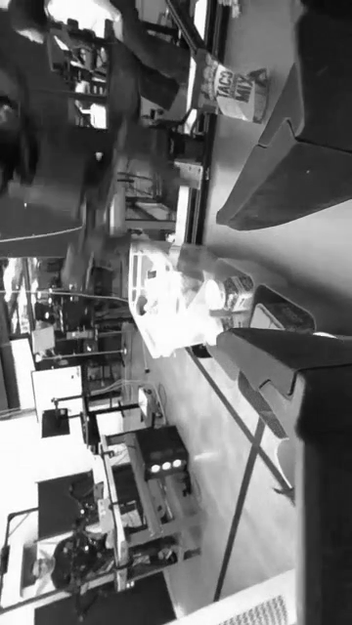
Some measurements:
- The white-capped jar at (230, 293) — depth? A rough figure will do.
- 0.5 metres.
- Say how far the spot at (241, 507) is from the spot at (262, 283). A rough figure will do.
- 2.4 metres.
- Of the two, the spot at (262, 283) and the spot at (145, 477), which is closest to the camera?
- The spot at (262, 283).
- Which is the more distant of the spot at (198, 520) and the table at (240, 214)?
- The spot at (198, 520).
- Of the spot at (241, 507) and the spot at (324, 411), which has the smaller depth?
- The spot at (324, 411).
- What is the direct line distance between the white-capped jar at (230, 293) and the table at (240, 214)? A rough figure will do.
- 0.4 metres.
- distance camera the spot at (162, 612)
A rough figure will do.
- 3.5 metres.
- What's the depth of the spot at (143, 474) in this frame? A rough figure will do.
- 3.2 metres.
